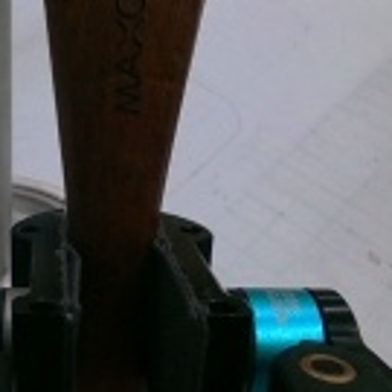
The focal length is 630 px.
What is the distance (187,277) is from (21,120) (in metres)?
0.35

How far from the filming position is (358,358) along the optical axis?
0.07m

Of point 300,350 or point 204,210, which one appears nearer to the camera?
point 300,350

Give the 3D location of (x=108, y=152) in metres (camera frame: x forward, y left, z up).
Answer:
(0.088, 0.012, 0.006)

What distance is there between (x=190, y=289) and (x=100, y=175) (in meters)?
0.02

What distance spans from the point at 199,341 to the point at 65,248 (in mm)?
27

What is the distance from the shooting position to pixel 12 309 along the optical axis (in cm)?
7.4

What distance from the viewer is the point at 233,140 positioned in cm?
43.5

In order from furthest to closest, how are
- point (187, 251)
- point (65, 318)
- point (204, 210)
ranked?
point (204, 210) > point (187, 251) > point (65, 318)

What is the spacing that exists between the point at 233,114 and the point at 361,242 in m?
0.12

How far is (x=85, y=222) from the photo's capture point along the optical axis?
92 millimetres

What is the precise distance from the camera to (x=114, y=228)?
9.3cm

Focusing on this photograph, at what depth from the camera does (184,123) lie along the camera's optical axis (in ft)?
1.43

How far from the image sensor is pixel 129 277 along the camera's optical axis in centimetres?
9.7

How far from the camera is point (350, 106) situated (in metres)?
0.48

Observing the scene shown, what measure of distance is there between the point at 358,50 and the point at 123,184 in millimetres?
474

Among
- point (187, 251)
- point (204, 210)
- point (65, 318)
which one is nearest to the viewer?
point (65, 318)

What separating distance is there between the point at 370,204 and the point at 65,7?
1.188 feet

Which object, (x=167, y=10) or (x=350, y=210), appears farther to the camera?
(x=350, y=210)

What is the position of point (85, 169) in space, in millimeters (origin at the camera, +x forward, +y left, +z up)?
(89, 16, 4)

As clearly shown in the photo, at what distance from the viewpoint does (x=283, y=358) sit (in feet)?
0.24

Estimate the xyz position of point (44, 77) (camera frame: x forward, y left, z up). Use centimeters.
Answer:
(44.2, 10.7, 8.5)

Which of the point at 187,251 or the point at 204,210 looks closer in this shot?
the point at 187,251
